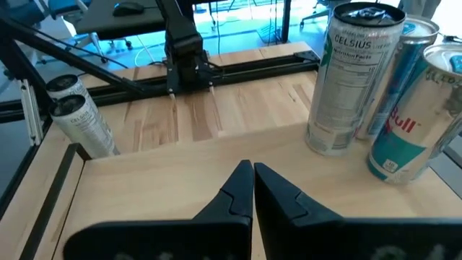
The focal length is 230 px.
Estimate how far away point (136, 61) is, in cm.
254.1
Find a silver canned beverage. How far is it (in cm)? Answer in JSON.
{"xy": [421, 29], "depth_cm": 21.2}
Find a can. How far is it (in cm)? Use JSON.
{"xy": [364, 29], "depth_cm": 17.5}
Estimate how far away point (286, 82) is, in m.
0.647
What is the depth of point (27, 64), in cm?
52.1
